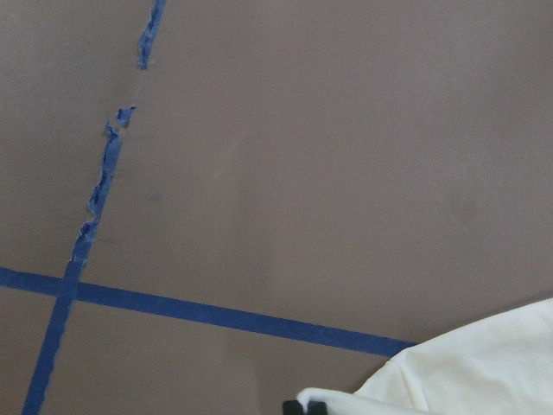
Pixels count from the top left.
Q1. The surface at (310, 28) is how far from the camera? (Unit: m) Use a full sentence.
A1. From where the picture was taken, the surface at (310, 28) is about 0.276 m away.

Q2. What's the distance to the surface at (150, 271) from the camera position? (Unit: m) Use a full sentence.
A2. The surface at (150, 271) lies at roughly 0.227 m from the camera.

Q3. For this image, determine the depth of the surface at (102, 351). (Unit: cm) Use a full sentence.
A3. Measured from the camera, the surface at (102, 351) is 21.5 cm away.

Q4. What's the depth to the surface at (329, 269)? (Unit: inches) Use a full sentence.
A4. The surface at (329, 269) lies at roughly 9.1 in from the camera.

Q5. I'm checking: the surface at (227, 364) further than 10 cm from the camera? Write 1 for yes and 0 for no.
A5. 1

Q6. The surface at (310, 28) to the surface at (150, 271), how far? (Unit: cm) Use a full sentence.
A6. A straight line from the surface at (310, 28) to the surface at (150, 271) would be 19.2 cm long.

